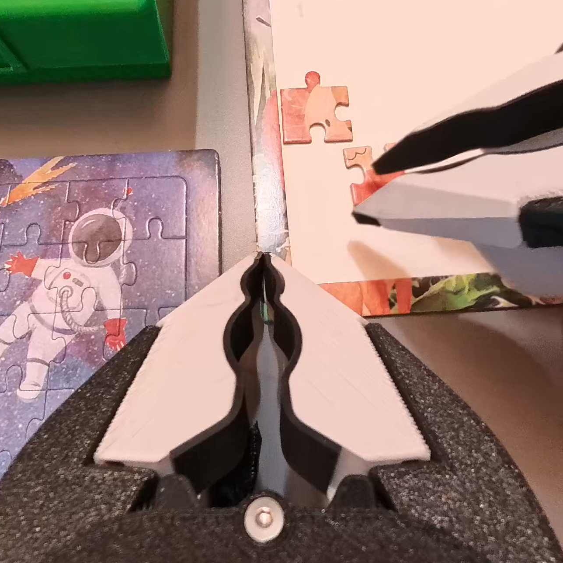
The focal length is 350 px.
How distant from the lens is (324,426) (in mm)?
69

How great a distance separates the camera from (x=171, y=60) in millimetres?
187

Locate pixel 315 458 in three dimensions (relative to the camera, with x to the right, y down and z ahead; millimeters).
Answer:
(7, 36, 71)

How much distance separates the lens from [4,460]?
0.421ft

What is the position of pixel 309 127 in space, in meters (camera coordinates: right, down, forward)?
(0.013, -0.076, 0.176)

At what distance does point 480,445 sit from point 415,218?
2.92 inches

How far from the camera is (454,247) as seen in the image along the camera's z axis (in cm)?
16.1

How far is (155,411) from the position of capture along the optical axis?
70 millimetres

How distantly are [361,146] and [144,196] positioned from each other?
0.106m

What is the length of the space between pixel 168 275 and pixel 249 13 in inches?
6.02

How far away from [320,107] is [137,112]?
92 millimetres

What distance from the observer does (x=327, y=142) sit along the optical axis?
0.573ft

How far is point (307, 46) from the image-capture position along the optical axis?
19.0cm

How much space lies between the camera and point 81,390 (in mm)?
75

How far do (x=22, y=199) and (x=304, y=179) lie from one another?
0.131 m

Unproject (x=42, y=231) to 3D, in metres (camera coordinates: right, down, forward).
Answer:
(-0.107, -0.023, 0.155)

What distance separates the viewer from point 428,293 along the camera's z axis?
0.155 metres
